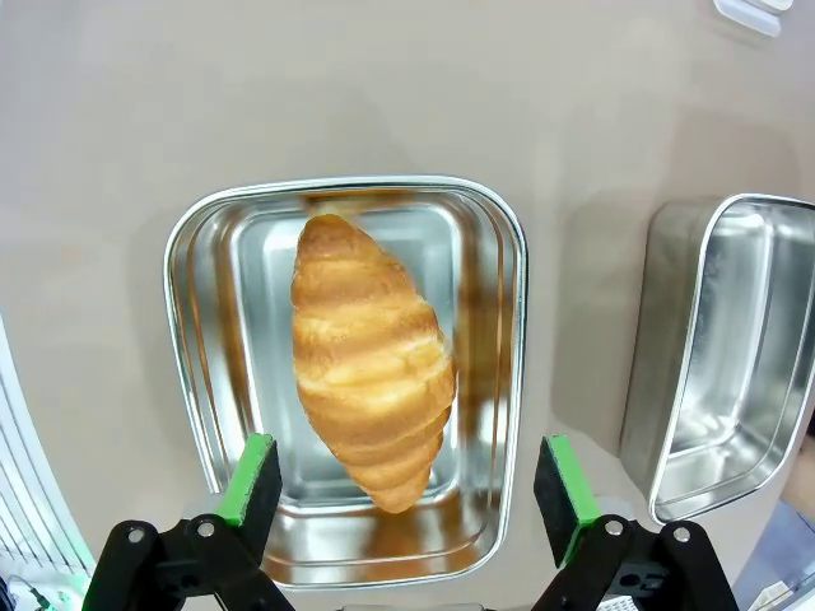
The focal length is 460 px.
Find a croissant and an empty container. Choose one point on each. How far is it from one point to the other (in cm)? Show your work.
Croissant: pixel (372, 360), depth ~ 17.5 cm
Empty container: pixel (713, 383), depth ~ 26.0 cm
Gap across the image ~ 21.9 cm
Depth gap = 26.0 - 17.5 = 8.5 cm
Straight-line distance = sqrt(gap across the image**2 + depth gap**2) = sqrt(21.9**2 + 8.5**2) = 23.5 cm
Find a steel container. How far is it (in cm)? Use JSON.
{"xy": [184, 365], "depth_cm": 15.5}
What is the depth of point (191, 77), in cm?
17.4
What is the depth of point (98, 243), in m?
0.190
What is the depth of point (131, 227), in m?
0.190
